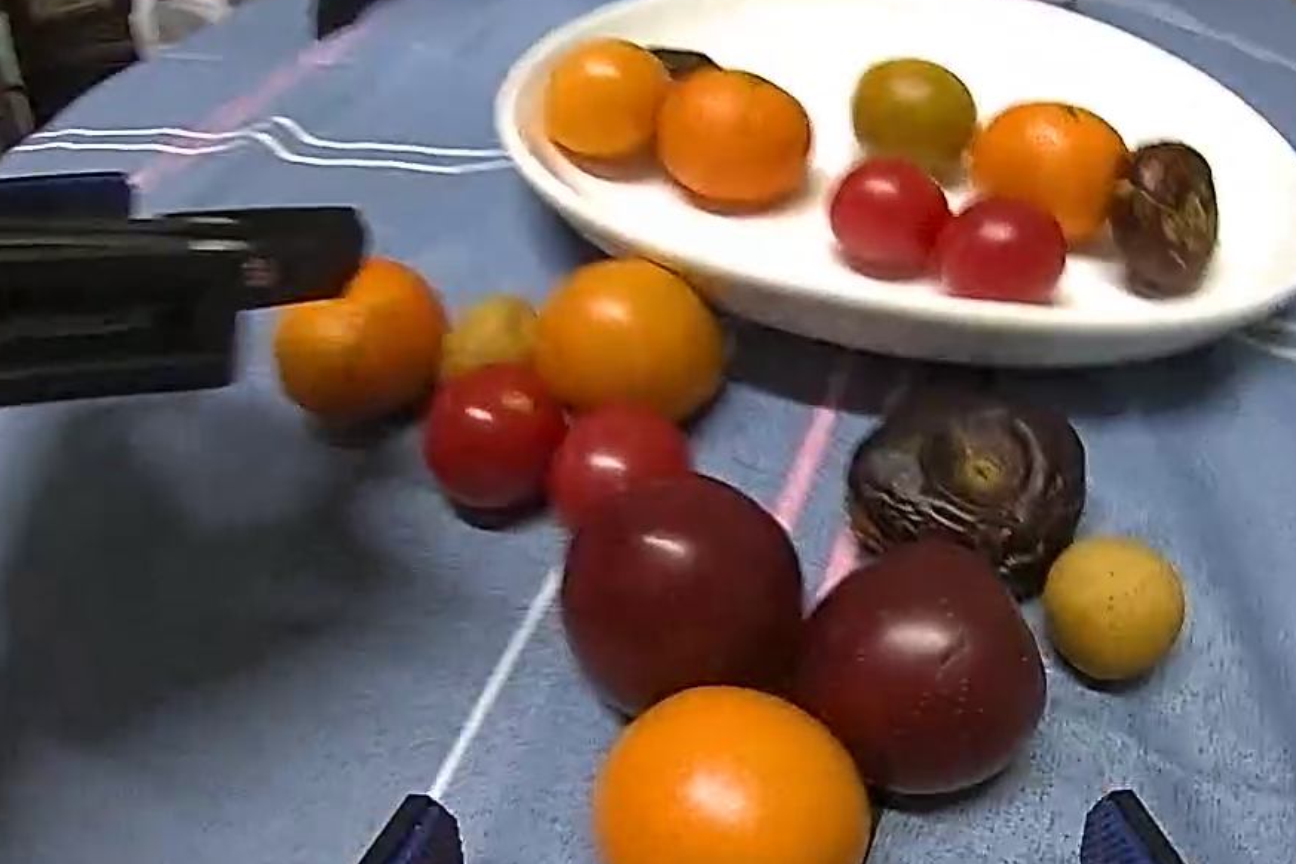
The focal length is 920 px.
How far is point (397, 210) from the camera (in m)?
0.27
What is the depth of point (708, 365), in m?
0.19
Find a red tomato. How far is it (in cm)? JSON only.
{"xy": [492, 431], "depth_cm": 17.0}
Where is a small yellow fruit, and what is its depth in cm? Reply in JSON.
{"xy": [1111, 599], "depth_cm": 14.7}
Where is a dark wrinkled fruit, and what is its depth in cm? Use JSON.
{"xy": [987, 478], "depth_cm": 16.5}
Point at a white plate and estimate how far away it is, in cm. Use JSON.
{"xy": [797, 28], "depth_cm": 32.2}
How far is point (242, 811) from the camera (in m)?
0.14
